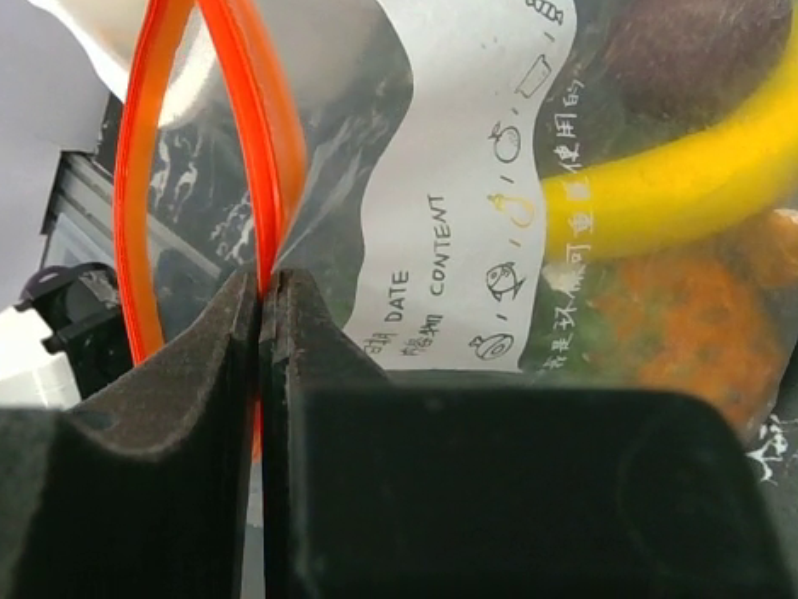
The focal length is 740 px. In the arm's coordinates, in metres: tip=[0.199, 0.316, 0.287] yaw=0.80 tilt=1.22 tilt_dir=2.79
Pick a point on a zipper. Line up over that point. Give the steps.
Zipper: at (239, 72)
Where the gripper would land: (714, 295)
Error right in the picture: about 0.011 m (measured parallel to the ground, though from here the point appears left of the landing spot)
Error up in the picture: about 0.037 m
Picture right, in the arm's axes = (cos(yaw), sin(yaw)) = (cos(0.80), sin(0.80)) = (0.697, 0.717)
Picture up, in the arm's axes = (-sin(yaw), cos(yaw)) = (-0.717, 0.697)
Move = error right * picture right + error up * picture up = 0.011 * (0.697, 0.717) + 0.037 * (-0.717, 0.697) = (-0.019, 0.034) m
Goal = tip + move = (0.199, 0.316) + (-0.019, 0.034) = (0.180, 0.350) m
Length of the move = sqrt((-0.019)^2 + 0.034^2) = 0.039 m
Lined up before moving (within 0.02 m)? 0.039 >= 0.02, so no
